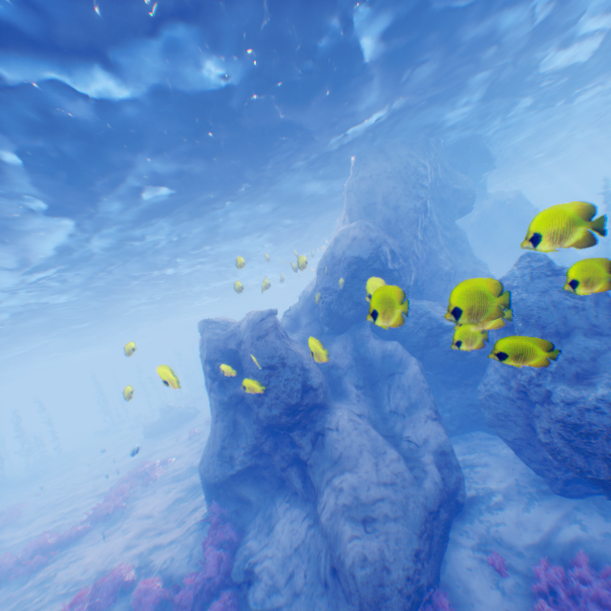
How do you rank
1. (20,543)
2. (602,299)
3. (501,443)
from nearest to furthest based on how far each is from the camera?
(602,299) → (501,443) → (20,543)

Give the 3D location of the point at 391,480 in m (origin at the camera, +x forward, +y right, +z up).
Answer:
(7.93, 2.24, -4.55)

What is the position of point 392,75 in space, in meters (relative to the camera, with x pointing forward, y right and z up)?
(11.03, 3.15, 8.29)

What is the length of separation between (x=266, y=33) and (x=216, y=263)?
68.3 ft

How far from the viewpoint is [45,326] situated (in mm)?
26844

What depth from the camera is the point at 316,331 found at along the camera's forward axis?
12477 mm

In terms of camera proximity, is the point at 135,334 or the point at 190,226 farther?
the point at 135,334

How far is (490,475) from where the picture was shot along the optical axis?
9.53 m

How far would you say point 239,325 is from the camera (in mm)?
10289

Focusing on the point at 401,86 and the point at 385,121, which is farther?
the point at 385,121

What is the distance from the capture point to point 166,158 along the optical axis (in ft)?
35.8

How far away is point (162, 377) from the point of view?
19.0 ft

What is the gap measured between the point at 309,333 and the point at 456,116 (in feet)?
46.2

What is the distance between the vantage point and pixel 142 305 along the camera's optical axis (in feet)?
109

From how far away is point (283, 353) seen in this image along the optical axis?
9.02 metres

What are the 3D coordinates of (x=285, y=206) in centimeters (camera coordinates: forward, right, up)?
(1984, -127, 642)

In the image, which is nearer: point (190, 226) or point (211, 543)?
point (211, 543)

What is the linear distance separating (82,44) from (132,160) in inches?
166

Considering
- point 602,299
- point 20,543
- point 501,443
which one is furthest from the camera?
point 20,543

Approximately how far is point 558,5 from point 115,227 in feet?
63.6

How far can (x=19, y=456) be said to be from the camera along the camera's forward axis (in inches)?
2004

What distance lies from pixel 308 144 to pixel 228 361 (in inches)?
391

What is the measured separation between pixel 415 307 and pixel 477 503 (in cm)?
652
